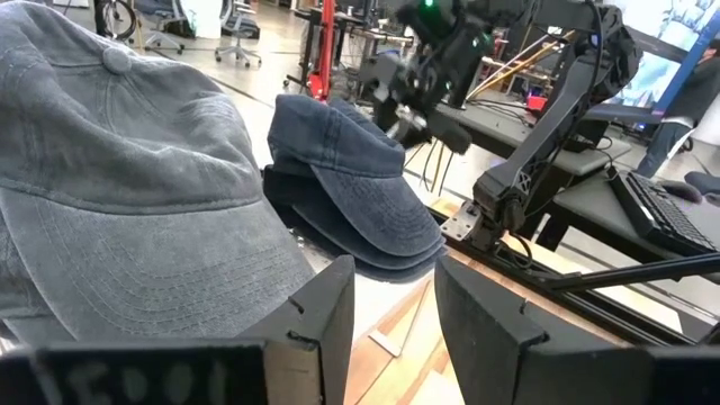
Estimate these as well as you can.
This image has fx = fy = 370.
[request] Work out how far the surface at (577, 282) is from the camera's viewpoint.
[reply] around 60.3 centimetres
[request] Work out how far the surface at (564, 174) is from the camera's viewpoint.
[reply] around 88.7 centimetres
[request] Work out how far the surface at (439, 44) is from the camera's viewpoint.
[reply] around 42.9 centimetres
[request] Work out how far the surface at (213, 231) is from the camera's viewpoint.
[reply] around 20.9 centimetres
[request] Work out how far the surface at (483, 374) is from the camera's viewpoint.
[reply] around 7.3 centimetres
